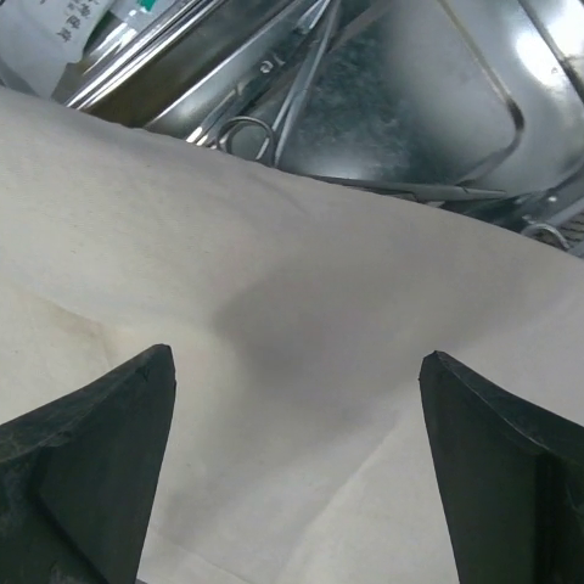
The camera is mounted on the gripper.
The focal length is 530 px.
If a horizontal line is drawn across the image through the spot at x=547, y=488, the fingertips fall above it.
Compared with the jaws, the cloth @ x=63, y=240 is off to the left.
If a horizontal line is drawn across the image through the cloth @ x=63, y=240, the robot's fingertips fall below it.
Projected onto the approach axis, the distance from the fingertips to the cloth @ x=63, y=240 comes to 0.06 m.
